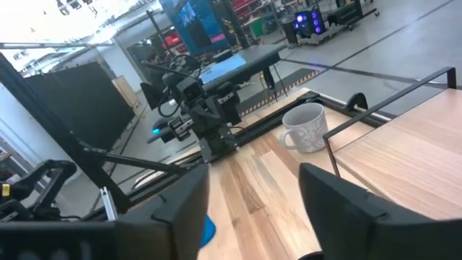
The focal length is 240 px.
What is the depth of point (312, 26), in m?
4.356
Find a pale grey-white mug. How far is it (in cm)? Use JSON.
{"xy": [299, 131], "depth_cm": 55.5}
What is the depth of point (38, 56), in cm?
384.2
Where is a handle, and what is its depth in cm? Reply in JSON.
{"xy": [291, 147], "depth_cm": 58.5}
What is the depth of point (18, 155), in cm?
346.2
